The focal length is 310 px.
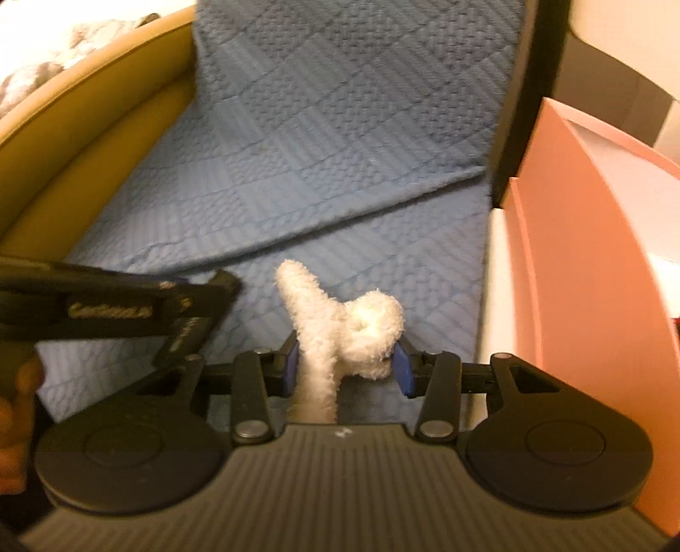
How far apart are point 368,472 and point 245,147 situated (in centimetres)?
35.3

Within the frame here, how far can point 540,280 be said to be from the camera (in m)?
0.18

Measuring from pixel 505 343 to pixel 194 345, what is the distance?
0.21 m

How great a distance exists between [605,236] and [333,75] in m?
0.29

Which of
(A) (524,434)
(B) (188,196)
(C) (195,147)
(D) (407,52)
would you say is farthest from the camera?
(C) (195,147)

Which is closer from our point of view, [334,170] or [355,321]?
[355,321]

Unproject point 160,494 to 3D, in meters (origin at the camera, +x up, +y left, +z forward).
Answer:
(-0.038, 0.030, 0.033)

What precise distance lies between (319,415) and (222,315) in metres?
0.12

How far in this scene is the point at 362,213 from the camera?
0.880 feet

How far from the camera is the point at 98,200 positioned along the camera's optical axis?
0.821ft

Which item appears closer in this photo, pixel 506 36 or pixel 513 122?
pixel 506 36

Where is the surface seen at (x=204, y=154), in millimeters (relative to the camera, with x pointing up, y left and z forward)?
(128, 166, 325)

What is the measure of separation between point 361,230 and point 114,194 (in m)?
0.28

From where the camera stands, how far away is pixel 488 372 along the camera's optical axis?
8.5 cm

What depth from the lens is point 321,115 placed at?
317 millimetres

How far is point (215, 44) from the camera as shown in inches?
10.88

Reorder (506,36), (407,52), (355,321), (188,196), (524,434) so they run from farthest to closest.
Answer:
(188,196) > (407,52) > (506,36) > (355,321) > (524,434)

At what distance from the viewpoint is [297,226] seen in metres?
0.25

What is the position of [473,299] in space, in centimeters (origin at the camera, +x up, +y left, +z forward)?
(-2.8, -9.7, 21.8)

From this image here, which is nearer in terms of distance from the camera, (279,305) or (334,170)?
(279,305)

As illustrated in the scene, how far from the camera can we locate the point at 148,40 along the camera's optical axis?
8.54 inches

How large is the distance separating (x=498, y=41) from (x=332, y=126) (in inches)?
7.87

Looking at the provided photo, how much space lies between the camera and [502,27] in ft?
0.64
